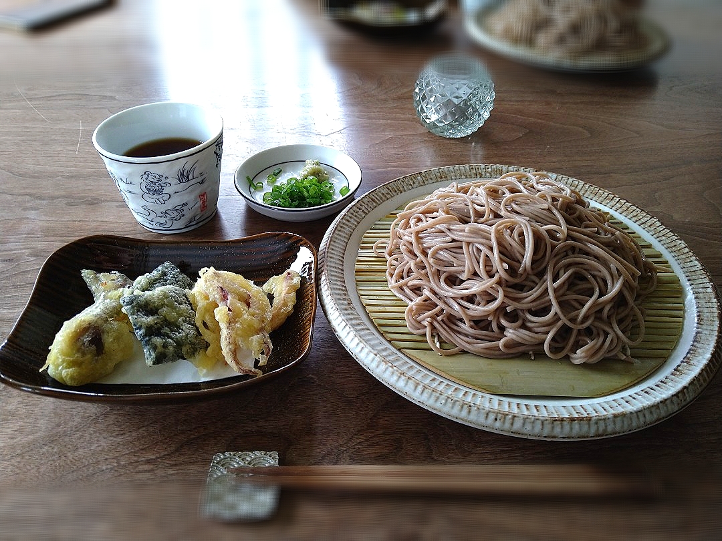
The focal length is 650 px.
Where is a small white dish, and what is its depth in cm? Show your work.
Position in the image: (291, 169)
Opposite edges: (234, 180), (359, 177)
Span in pixels = √((359 − 234)² + (180 − 177)²) = 125 px
Real span ≈ 9.5 cm
Depth = focal length × real span ÷ span in pixels = 650 × 9.5 ÷ 125 = 49.4 cm
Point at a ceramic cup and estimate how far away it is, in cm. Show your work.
Position in the image: (166, 165)
Opposite edges: (133, 107), (199, 224)
Span in pixels = √((199 − 133)² + (224 − 107)²) = 134 px
Real span ≈ 9.1 cm
Depth = focal length × real span ÷ span in pixels = 650 × 9.1 ÷ 134 = 44.1 cm
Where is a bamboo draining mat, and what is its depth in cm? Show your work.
Position in the image: (523, 366)
Opposite edges: (370, 316), (668, 354)
Span in pixels = √((668 − 370)² + (354 − 316)²) = 300 px
Real span ≈ 16.2 cm
Depth = focal length × real span ÷ span in pixels = 650 × 16.2 ÷ 300 = 35.1 cm
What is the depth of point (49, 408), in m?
0.339
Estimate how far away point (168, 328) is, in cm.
31.8
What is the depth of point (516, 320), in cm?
37.6
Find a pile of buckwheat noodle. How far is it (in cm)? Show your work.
Position in the image: (517, 271)
Opposite edges: (376, 243), (653, 288)
Span in pixels = √((653 − 376)² + (288 − 243)²) = 281 px
Real span ≈ 16.3 cm
Depth = focal length × real span ÷ span in pixels = 650 × 16.3 ÷ 281 = 37.7 cm
